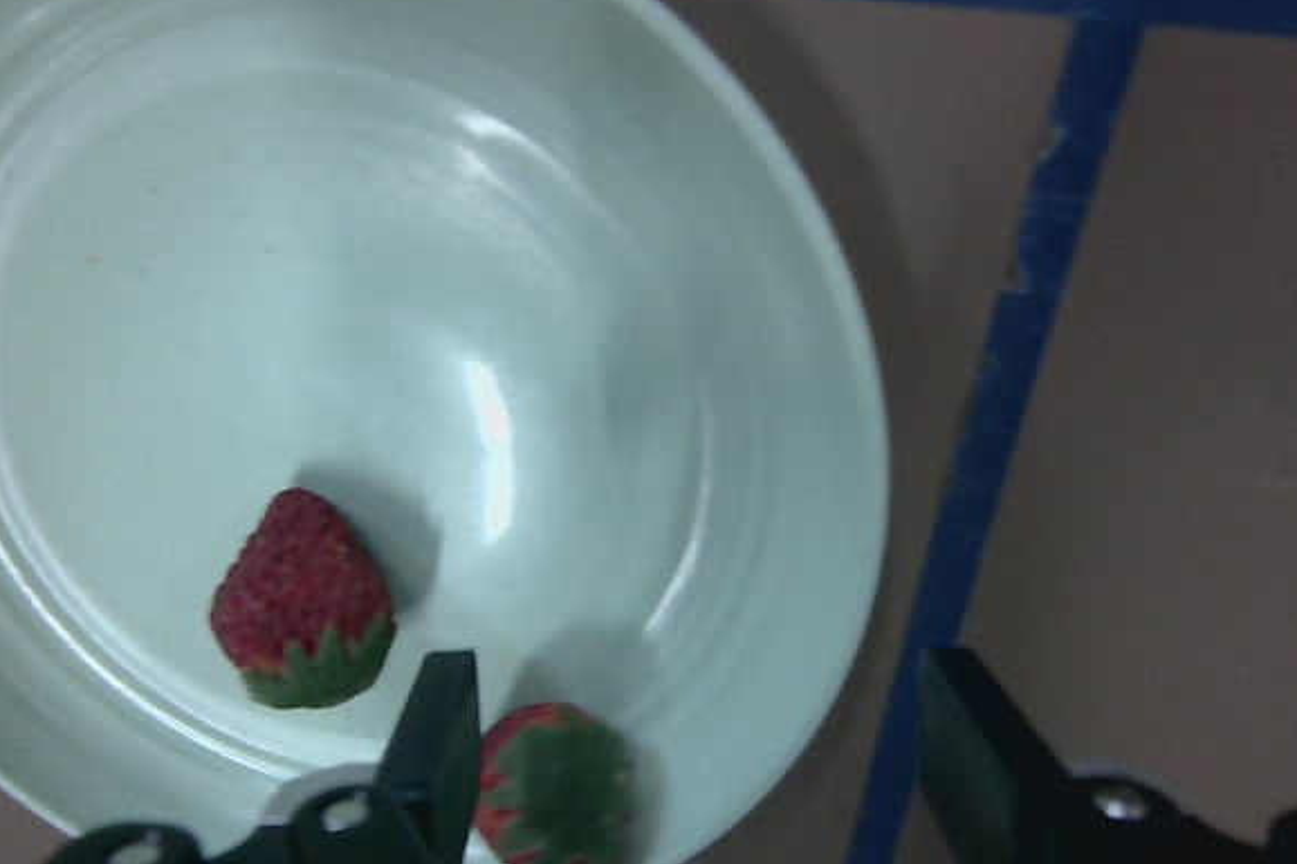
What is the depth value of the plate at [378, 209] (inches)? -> 6.8 inches
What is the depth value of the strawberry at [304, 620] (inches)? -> 7.3 inches
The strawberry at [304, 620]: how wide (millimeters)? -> 30 millimeters
